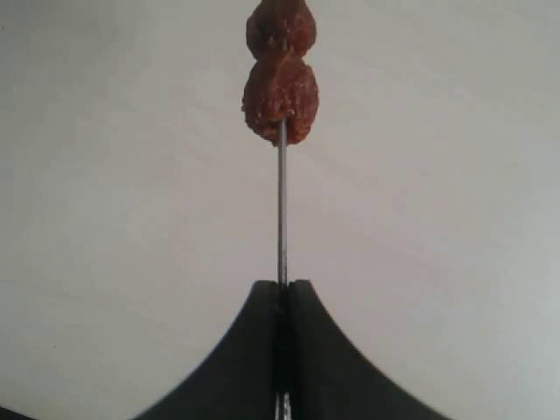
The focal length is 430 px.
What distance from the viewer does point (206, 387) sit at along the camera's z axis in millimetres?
69

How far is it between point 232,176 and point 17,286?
5.35 inches

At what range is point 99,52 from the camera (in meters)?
0.23

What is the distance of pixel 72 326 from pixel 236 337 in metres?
0.20

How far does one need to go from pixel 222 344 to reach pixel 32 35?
0.22 m

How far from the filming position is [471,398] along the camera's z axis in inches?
10.14

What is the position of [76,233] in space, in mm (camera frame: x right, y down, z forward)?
(-113, 23, 243)

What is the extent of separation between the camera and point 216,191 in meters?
0.24

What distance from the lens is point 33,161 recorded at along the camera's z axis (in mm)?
239

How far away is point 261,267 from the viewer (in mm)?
247

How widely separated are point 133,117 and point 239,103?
5.9 cm

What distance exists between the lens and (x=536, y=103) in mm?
244

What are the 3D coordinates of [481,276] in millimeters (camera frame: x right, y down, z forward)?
(117, 48, 252)

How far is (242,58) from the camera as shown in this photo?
0.775 ft

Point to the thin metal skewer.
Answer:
(282, 210)
